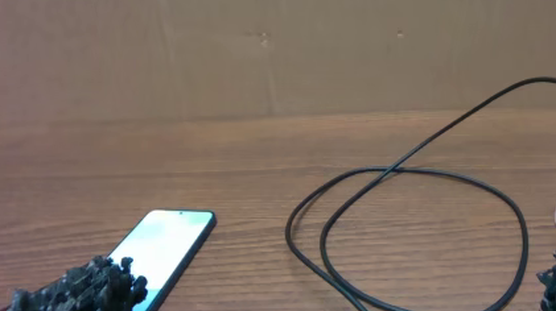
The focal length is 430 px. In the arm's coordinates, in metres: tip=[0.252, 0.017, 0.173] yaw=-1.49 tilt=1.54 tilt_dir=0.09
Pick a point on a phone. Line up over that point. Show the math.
Phone: at (164, 240)
Spot straight below the gripper: below the picture
Gap right in the picture ≈ -0.180 m
Gap up in the picture ≈ 0.236 m
Picture right, in the arm's axes = (cos(yaw), sin(yaw)) = (cos(-1.49), sin(-1.49)) = (0.081, -0.997)
Picture up, in the arm's axes = (-sin(yaw), cos(yaw)) = (0.997, 0.081)
Move = gap right × picture right + gap up × picture up = -0.180 × (0.081, -0.997) + 0.236 × (0.997, 0.081) = (0.221, 0.199) m
Target = tip + move = (0.252, 0.017) + (0.221, 0.199) = (0.473, 0.216) m
Distance to move = √(0.221² + 0.199²) = 0.297 m
Lined up to begin with (within 0.02 m)? 0.297 ≥ 0.02, so no
